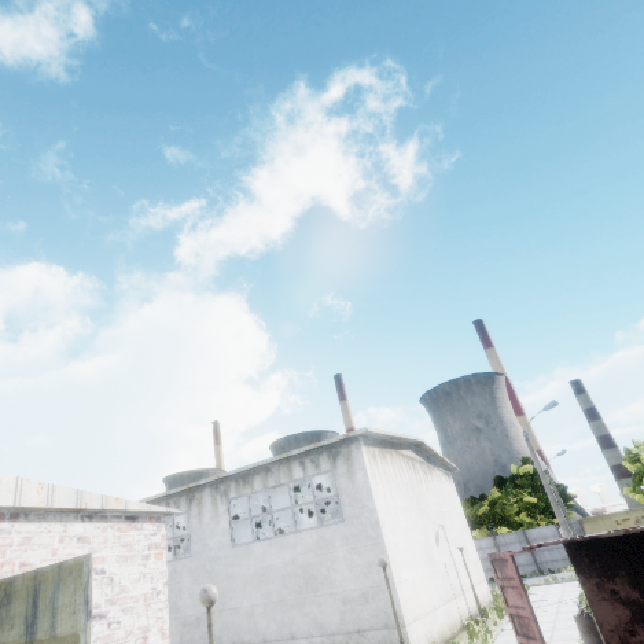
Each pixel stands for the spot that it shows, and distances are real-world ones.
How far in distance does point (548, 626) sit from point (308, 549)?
10.1 m

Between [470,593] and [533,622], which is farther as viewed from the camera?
[470,593]

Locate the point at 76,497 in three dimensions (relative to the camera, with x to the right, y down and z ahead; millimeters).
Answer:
(-4313, 3130, 7077)

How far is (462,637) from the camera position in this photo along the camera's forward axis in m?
18.4

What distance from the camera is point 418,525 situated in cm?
2018

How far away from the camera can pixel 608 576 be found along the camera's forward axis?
9.96m

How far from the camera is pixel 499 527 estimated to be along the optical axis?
46429 millimetres

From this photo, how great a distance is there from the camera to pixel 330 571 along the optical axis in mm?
16363

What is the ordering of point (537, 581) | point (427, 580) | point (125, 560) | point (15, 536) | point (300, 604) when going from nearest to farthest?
point (15, 536) < point (125, 560) < point (300, 604) < point (427, 580) < point (537, 581)

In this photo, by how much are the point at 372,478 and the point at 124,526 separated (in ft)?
37.4

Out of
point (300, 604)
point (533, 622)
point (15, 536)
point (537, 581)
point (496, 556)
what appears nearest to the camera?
point (15, 536)

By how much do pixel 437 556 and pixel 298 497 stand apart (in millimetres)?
13047

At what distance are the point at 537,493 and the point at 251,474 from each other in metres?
37.6

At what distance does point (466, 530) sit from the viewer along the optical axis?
2839 centimetres

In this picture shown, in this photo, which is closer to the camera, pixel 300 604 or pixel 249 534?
pixel 300 604

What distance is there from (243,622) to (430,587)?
7.93 m

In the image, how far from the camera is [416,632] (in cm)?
1522

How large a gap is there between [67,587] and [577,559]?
10.9 m

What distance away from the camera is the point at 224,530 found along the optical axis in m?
19.0

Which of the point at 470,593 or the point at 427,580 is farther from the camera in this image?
the point at 470,593

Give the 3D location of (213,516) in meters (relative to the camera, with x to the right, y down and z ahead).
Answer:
(-5.14, 9.29, 19.56)

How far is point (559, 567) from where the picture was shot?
40.0m

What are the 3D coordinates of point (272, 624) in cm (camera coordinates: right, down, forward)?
(-201, 1211, 1653)
